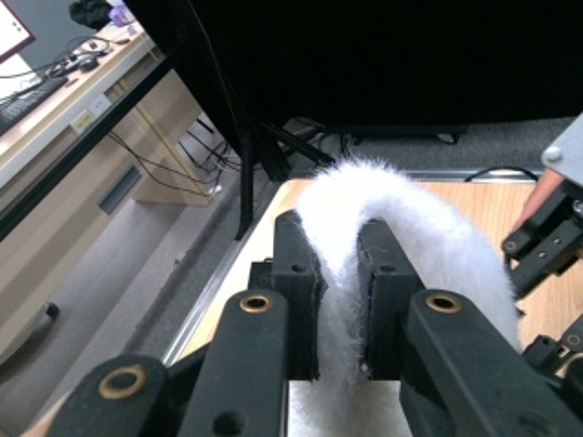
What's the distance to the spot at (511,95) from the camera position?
About 129.2 centimeters

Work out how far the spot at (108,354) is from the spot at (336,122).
About 131.1 centimeters

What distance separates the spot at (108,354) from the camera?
About 148.3 centimeters

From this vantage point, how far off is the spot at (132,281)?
About 171.1 centimeters

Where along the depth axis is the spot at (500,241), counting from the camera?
About 49.8 centimeters

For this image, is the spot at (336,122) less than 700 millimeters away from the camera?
No

